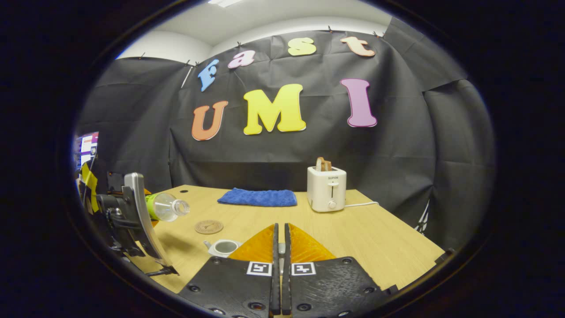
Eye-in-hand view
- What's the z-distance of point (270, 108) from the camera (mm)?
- approximately 739 mm
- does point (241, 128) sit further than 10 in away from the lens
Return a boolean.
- true
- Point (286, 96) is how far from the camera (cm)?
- approximately 71 cm
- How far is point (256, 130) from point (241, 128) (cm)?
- approximately 10 cm
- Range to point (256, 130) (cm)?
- approximately 76 cm
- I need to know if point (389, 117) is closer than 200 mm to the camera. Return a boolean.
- false
